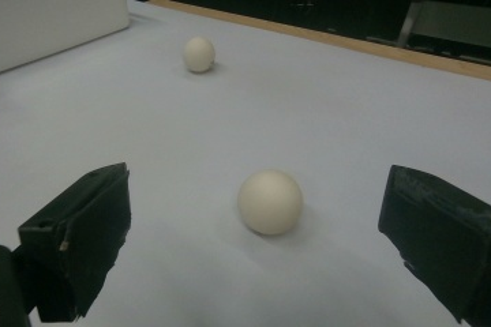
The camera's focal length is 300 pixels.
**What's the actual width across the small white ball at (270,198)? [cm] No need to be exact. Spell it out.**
Four centimetres.

